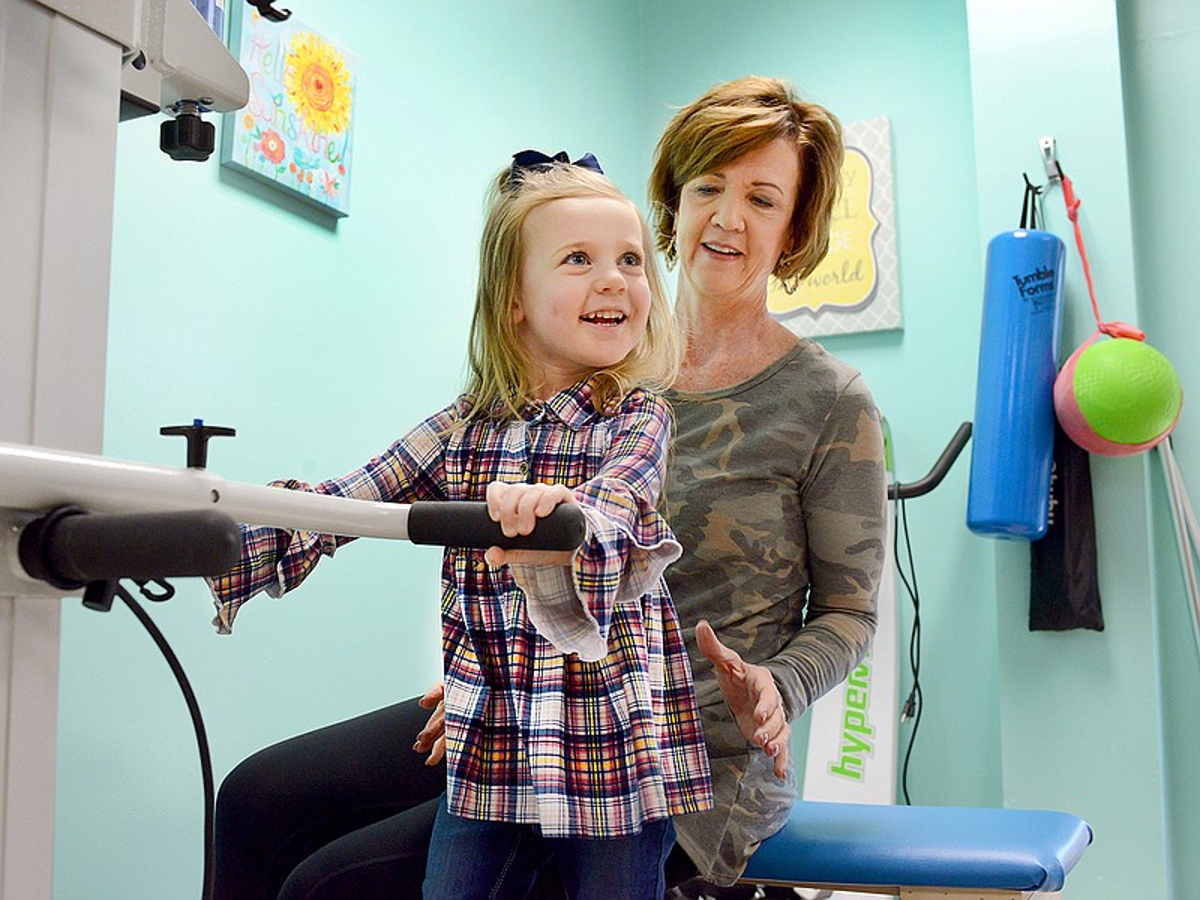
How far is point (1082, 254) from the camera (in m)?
2.426
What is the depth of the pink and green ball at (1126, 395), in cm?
218.9
